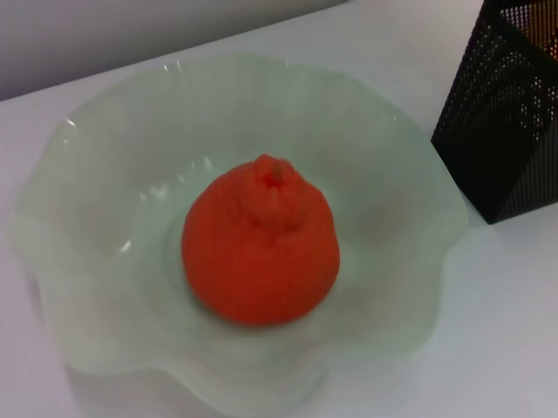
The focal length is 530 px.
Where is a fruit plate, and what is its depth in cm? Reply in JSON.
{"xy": [105, 157], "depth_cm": 30.4}
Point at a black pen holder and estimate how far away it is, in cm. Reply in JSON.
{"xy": [506, 131], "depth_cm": 29.3}
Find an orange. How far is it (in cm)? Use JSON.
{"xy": [261, 252], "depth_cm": 25.3}
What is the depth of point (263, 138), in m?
0.35
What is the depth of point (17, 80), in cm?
39.4
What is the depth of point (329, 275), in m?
0.28
